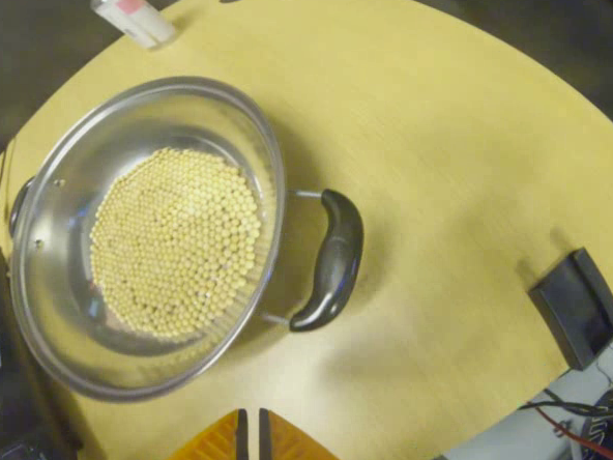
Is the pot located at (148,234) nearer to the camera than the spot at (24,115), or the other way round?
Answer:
pot located at (148,234)
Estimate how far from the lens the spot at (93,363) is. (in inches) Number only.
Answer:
7.8
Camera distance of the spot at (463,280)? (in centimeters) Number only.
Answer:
21.9
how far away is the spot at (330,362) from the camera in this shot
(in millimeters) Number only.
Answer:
222
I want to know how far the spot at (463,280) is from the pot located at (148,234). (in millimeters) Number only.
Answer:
270
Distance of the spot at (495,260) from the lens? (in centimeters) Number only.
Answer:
21.8
